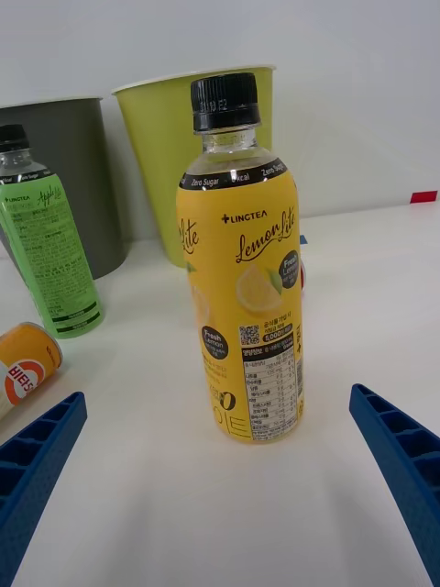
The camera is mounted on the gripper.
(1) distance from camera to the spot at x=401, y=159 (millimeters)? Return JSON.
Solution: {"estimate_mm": 594}
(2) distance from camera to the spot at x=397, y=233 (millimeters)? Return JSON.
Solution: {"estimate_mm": 521}
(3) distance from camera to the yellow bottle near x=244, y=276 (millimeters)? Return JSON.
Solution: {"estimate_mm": 173}
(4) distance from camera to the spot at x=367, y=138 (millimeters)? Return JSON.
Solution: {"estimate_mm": 576}
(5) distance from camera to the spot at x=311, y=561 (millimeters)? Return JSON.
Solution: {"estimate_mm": 173}
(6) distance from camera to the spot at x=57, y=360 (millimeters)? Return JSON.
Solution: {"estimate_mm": 318}
